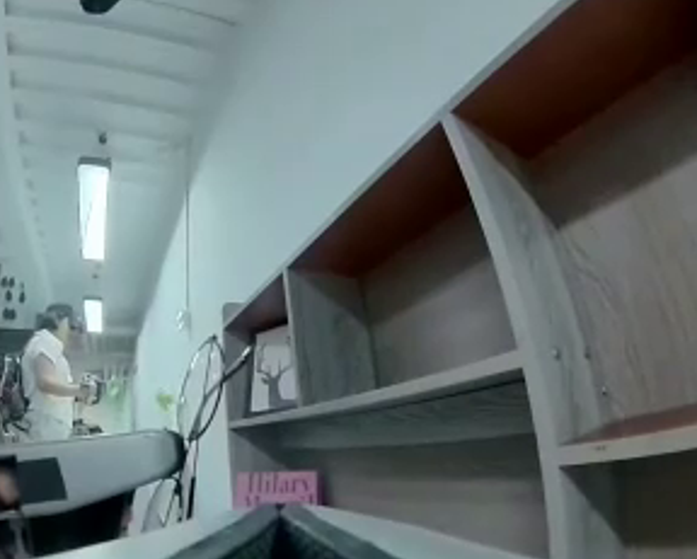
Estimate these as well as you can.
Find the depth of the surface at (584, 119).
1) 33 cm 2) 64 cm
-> 1) 33 cm
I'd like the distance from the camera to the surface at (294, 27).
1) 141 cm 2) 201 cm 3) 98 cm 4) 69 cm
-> 3) 98 cm
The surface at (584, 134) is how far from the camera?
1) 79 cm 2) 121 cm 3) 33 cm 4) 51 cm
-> 3) 33 cm
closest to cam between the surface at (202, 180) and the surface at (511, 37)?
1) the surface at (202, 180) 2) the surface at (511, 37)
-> 2) the surface at (511, 37)
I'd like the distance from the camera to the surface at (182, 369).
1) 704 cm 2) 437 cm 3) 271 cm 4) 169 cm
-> 4) 169 cm
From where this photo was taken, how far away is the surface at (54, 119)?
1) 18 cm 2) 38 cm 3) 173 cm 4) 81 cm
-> 3) 173 cm
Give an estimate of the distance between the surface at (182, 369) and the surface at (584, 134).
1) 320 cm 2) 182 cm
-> 2) 182 cm
